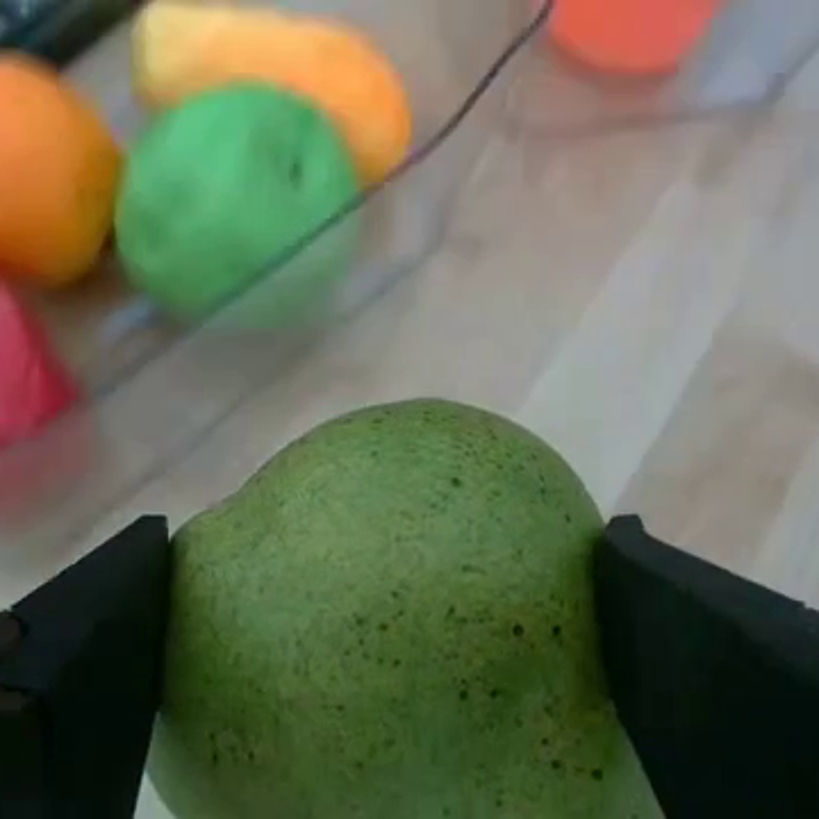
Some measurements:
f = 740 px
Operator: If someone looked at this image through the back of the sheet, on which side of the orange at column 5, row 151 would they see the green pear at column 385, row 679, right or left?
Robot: Left.
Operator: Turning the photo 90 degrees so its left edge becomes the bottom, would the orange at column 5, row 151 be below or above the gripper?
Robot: Below.
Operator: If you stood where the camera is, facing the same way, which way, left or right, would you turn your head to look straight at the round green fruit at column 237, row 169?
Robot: Left.
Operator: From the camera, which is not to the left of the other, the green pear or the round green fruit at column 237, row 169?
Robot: The green pear.
